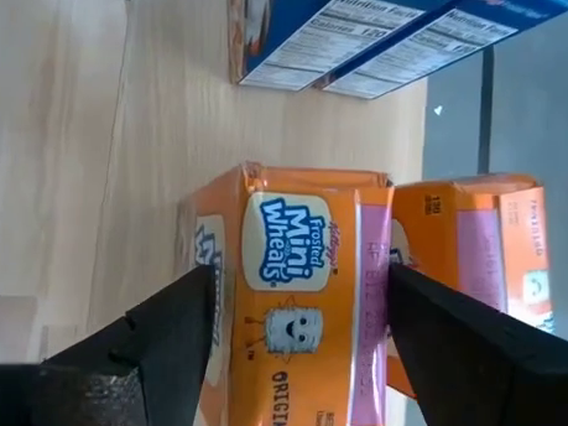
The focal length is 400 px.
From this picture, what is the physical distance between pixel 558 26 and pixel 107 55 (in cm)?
245.9

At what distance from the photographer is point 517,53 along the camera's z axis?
192.0cm

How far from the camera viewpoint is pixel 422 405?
0.087 m

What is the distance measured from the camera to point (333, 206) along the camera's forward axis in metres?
0.097

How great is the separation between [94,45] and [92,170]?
10.4 cm

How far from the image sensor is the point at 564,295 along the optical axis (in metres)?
1.999

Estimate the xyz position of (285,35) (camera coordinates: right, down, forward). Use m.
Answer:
(0.000, -0.072, 0.161)

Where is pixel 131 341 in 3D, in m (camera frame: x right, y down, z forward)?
(-0.025, 0.021, 0.064)

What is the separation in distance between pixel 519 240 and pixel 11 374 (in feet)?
0.428

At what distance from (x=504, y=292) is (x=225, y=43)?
179 mm

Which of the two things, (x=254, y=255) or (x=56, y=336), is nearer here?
(x=254, y=255)

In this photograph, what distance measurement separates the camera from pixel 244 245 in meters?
0.090

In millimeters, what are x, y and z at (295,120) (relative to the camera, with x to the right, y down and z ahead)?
(6, -53, 233)

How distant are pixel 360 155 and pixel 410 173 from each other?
0.040m

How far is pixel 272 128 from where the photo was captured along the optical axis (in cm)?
22.6

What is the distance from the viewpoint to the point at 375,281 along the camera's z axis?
0.330ft

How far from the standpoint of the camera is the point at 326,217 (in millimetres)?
96

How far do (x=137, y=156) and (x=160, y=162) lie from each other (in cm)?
1.1

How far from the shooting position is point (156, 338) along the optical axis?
0.065 m

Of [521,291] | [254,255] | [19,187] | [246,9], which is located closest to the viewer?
[254,255]

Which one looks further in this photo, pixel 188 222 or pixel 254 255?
pixel 188 222

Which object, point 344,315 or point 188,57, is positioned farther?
point 188,57

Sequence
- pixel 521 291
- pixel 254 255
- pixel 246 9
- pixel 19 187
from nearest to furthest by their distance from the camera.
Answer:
1. pixel 254 255
2. pixel 521 291
3. pixel 246 9
4. pixel 19 187
